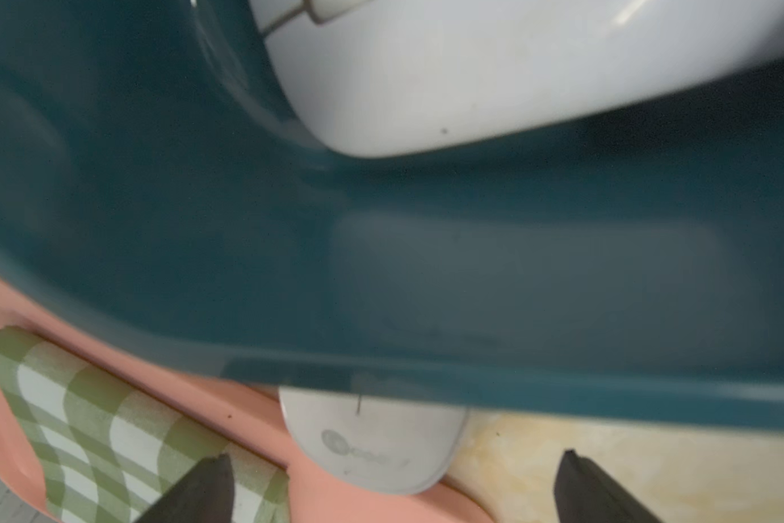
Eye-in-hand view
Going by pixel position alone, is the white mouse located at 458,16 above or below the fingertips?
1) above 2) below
1
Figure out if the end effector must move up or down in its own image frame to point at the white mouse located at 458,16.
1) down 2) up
2
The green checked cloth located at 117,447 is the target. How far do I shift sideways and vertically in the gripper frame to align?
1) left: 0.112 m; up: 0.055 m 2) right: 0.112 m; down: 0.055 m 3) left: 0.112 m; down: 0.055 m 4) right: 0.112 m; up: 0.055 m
3
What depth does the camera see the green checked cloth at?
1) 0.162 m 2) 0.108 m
1
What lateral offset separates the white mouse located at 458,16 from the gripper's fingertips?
right: 0.012 m
